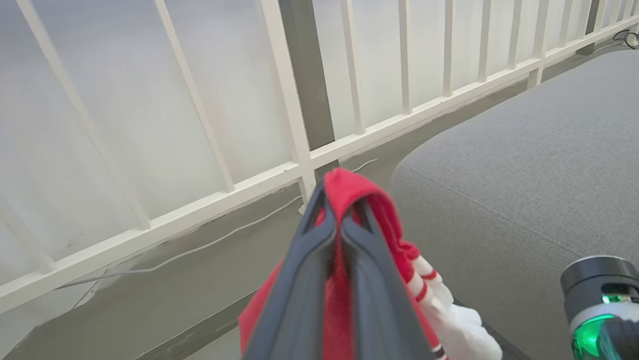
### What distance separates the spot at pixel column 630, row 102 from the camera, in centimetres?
The camera is 58.4cm from the spot at pixel column 630, row 102.

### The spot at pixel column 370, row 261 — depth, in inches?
Estimated at 3.0in.

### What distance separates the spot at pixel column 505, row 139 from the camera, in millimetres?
The camera is 575mm from the spot at pixel column 505, row 139.

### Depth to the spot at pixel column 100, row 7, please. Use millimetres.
Maybe 680mm.

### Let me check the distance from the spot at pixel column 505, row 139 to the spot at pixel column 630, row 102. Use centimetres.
My estimate is 28.8cm.

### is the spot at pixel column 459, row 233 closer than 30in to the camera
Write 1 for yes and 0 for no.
1

